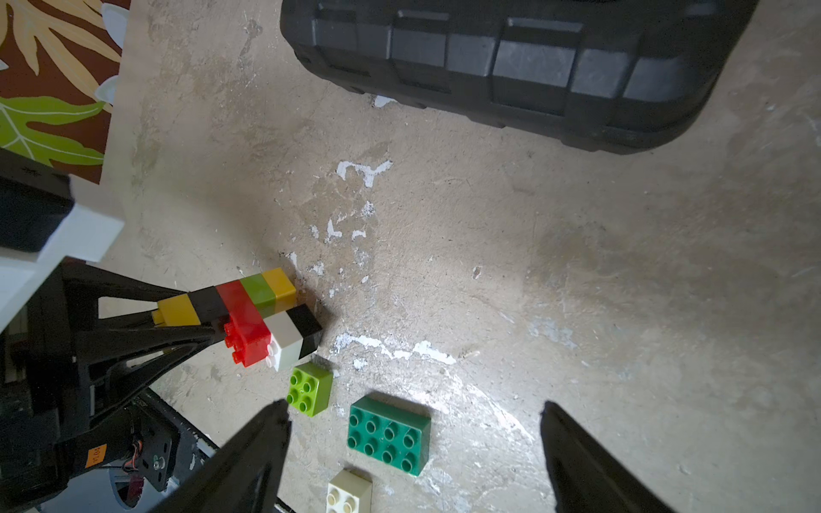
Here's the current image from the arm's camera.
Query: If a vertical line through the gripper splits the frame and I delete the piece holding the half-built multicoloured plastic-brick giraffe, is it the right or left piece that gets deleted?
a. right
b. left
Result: b
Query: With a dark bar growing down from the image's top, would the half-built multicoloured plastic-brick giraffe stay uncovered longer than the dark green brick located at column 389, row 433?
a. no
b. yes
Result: a
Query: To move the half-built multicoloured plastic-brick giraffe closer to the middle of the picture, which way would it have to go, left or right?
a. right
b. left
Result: a
